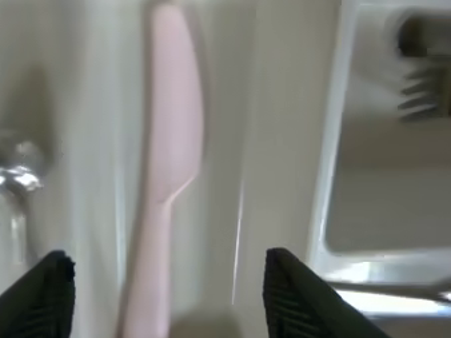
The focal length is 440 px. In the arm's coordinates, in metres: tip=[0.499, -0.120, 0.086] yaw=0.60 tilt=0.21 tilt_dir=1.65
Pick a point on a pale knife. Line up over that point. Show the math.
Pale knife: pixel (164, 144)
Spot straight below the gripper: (148, 143)
Offset right in the picture: about 0.007 m
Offset up in the picture: about -0.001 m
Picture right, in the arm's axes = (cos(yaw), sin(yaw)) = (cos(0.60), sin(0.60)) = (0.825, 0.565)
Picture up, in the arm's axes = (-sin(yaw), cos(yaw)) = (-0.565, 0.825)
Move = offset right * picture right + offset up * picture up = 0.007 * (0.825, 0.565) + (-0.001) * (-0.565, 0.825) = (0.006, 0.003) m
Goal = tip + move = (0.499, -0.120) + (0.006, 0.003) = (0.505, -0.117) m
Distance to move = sqrt(0.006^2 + 0.003^2) = 0.007 m
Lined up to begin with (within 0.02 m)? 0.007 < 0.02, so yes
